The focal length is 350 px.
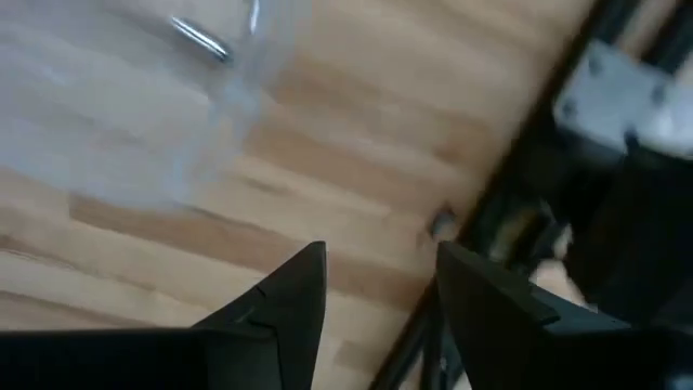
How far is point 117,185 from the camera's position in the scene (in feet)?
0.864

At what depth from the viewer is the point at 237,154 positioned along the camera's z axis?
261 mm

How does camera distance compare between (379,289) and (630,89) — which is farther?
(379,289)

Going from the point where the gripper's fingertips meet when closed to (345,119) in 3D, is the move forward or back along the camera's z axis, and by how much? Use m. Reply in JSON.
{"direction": "forward", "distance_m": 0.148}

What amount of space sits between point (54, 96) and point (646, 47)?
15.89 inches

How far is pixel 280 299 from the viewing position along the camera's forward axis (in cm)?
6.8

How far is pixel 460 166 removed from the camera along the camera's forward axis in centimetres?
27.8

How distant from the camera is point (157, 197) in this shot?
270mm

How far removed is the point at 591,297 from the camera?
0.544ft

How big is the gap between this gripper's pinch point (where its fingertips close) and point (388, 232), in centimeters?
19.1

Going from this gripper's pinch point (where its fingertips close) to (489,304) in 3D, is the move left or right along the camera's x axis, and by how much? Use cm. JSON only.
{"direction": "right", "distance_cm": 1.8}

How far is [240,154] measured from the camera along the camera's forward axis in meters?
0.261

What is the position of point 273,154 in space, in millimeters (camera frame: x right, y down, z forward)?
(-59, -31, 263)

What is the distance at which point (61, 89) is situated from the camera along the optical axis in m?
0.234

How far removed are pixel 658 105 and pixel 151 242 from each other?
15.52 inches

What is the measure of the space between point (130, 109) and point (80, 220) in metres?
0.102

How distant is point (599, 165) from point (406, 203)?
0.132m

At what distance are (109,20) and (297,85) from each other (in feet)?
0.400

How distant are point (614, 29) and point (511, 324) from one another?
253 mm

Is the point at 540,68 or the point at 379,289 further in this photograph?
the point at 379,289

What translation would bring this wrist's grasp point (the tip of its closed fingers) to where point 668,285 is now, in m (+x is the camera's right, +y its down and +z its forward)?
(0.115, 0.017, 0.030)

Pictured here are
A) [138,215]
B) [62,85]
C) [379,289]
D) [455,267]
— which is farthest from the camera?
[379,289]

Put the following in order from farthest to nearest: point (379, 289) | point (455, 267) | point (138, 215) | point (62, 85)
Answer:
point (379, 289), point (138, 215), point (62, 85), point (455, 267)

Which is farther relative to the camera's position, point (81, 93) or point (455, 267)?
point (81, 93)

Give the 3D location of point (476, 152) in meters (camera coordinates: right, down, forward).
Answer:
(0.097, -0.034, 0.274)

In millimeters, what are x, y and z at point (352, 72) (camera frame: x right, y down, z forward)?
(0, -86, 244)

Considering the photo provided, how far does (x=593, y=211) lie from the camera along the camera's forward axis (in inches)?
7.98
